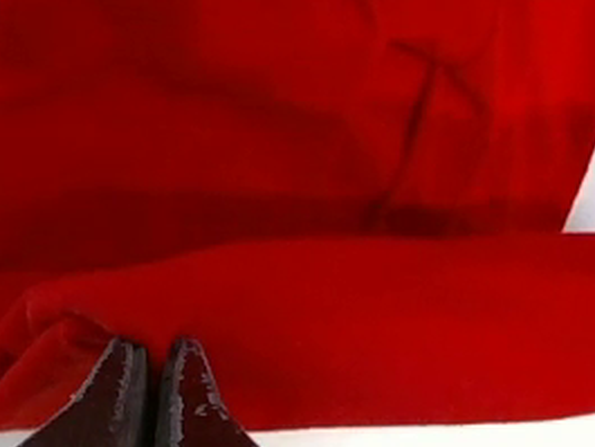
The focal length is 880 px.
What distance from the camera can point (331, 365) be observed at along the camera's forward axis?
18.0 centimetres

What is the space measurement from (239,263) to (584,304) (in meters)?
0.092

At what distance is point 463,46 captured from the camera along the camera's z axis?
0.273 meters

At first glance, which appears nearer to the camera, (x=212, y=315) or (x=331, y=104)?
(x=212, y=315)

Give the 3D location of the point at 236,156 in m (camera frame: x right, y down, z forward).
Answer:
(-0.017, -0.019, 0.244)

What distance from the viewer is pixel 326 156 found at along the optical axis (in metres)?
0.261

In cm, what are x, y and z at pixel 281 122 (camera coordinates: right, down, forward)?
(-0.5, -2.8, 24.8)

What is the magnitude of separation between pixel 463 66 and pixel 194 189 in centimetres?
9.4

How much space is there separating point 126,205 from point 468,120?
4.59 inches

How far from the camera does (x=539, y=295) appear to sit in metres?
0.215

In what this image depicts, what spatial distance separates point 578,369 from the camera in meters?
0.219

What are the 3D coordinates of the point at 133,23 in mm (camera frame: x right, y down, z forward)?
(-40, -48, 210)

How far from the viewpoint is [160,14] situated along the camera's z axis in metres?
0.213

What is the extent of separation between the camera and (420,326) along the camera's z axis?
19.3 centimetres

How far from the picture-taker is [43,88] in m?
0.205

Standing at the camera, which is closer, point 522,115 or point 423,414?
point 423,414

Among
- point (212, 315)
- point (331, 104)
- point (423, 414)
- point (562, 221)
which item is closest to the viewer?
point (212, 315)

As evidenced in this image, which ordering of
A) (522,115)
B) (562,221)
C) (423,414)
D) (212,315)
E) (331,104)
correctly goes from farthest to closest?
(562,221) → (522,115) → (331,104) → (423,414) → (212,315)

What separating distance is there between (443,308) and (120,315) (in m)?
0.075

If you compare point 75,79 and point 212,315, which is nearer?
point 212,315

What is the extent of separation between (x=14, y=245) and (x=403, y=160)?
0.122 metres

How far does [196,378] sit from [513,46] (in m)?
0.202

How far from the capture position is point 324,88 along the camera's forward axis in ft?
0.816
